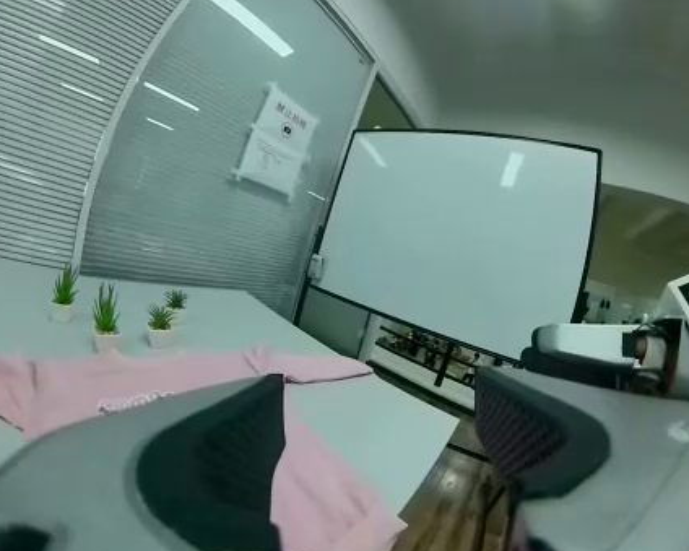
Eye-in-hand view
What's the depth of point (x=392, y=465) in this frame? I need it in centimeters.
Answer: 35.0 cm, roughly.
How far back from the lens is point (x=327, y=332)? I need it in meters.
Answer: I'd say 1.995 m.
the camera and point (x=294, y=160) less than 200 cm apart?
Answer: yes
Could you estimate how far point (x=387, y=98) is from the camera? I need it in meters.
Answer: Maybe 1.585 m.
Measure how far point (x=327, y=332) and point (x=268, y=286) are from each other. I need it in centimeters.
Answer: Looks like 81.9 cm.
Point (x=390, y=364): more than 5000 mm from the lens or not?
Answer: no
